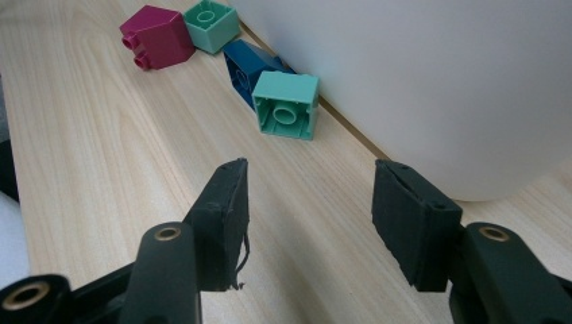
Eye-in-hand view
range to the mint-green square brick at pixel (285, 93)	5.9 inches.
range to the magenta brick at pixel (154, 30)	7.6 inches.
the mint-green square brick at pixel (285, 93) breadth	1.3 inches.
